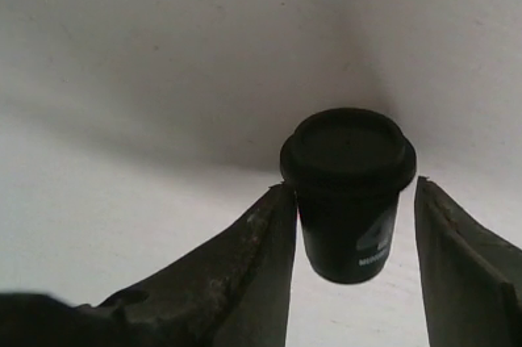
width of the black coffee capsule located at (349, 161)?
3.0 centimetres.
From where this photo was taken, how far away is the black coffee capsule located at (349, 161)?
12.3 centimetres.
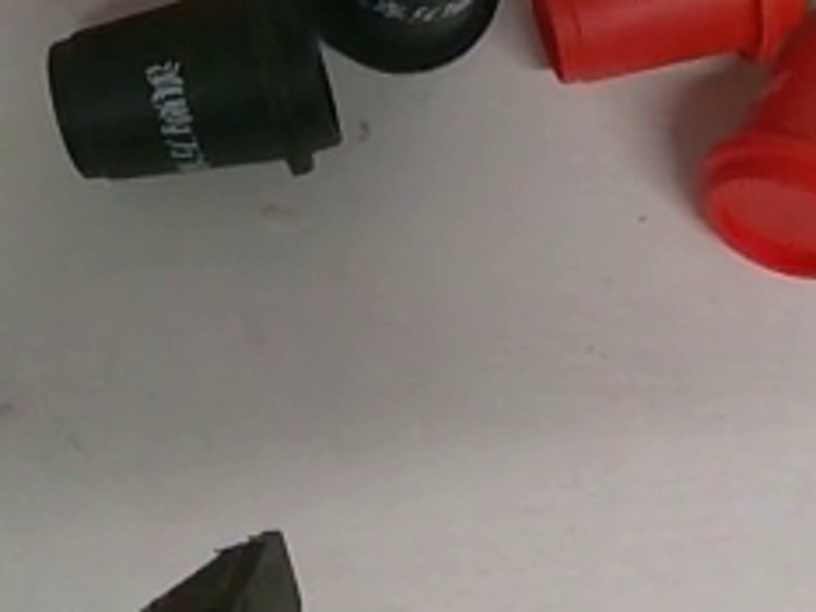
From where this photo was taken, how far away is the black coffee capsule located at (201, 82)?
22.0 centimetres.
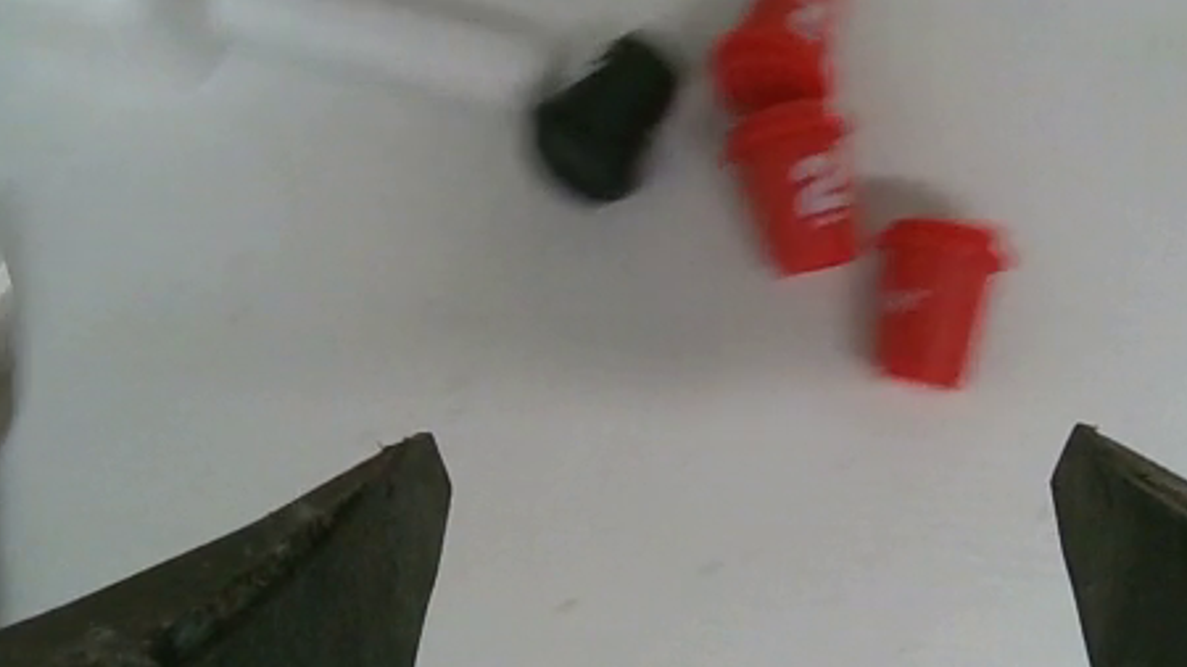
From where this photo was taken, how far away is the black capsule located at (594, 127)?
27.2 centimetres.
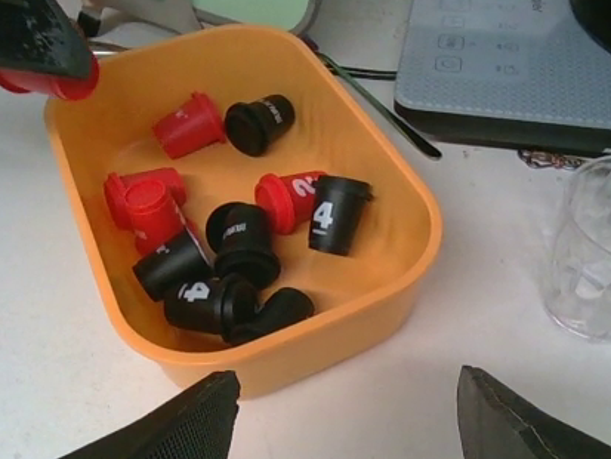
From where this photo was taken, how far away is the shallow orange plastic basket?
32.0 centimetres.
